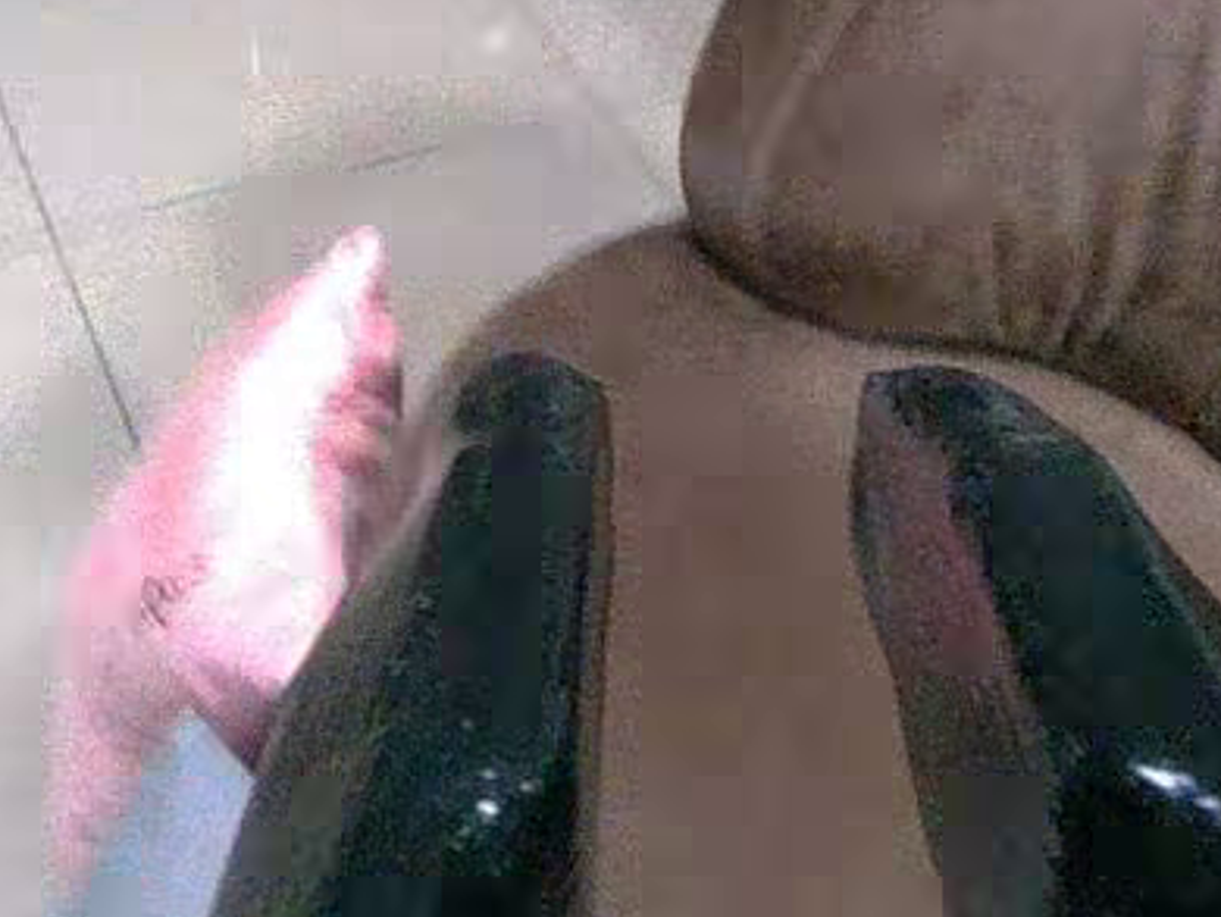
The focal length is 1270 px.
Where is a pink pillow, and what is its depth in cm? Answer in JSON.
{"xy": [233, 530], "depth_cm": 56.3}
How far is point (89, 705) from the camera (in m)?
0.646
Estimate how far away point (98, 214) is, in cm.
108.6
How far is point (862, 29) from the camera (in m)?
0.570
